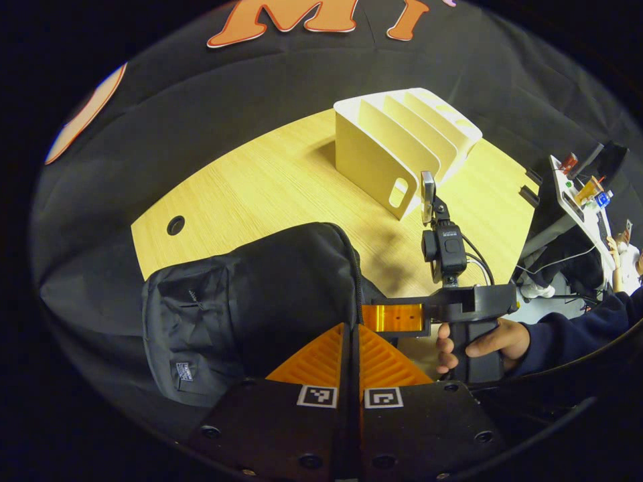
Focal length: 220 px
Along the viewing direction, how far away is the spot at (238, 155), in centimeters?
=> 60.3 cm
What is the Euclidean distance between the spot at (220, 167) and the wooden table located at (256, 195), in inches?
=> 8.6 in
